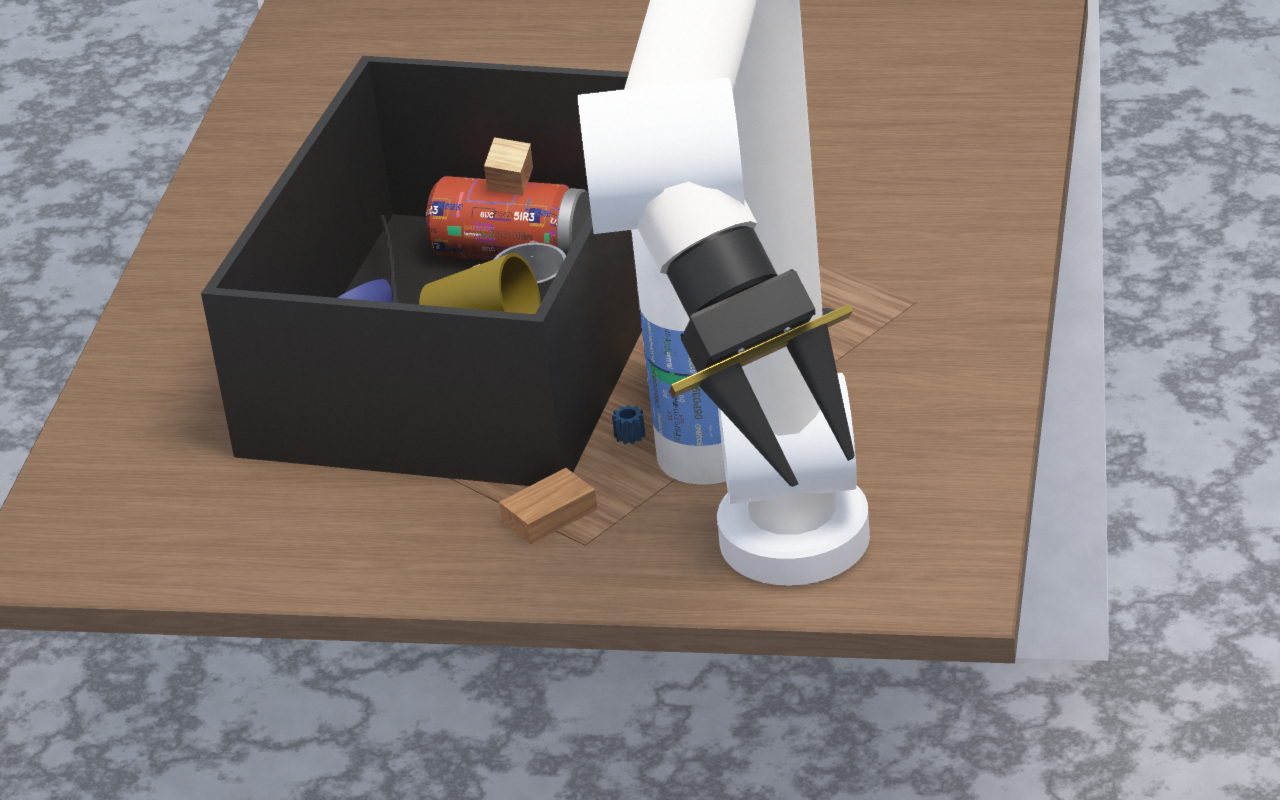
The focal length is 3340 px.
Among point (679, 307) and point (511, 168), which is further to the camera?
point (511, 168)

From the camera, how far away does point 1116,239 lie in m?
4.652

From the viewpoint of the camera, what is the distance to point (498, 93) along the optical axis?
10.049 feet

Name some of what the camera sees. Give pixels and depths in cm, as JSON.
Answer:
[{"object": "jar", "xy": [501, 217], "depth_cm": 304.1}, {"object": "block", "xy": [548, 505], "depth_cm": 274.8}]

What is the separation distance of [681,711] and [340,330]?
4.140ft

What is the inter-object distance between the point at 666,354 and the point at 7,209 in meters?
2.489

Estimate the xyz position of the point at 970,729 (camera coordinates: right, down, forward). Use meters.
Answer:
(0.380, 0.379, 3.843)

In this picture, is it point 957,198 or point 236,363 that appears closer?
point 236,363

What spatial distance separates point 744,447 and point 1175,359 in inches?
74.98

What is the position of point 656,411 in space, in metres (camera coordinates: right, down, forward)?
(0.014, 0.010, 2.772)

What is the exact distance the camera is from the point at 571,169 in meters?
3.090

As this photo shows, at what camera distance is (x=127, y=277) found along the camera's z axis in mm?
3138

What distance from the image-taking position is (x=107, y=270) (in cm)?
483.2

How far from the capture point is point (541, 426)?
276.6cm

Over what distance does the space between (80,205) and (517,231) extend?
208.5 centimetres

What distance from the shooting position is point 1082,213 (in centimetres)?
356.7

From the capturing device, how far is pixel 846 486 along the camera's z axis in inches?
103.84

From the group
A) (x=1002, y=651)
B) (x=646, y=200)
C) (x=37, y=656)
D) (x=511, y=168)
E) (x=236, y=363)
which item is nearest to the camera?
(x=646, y=200)
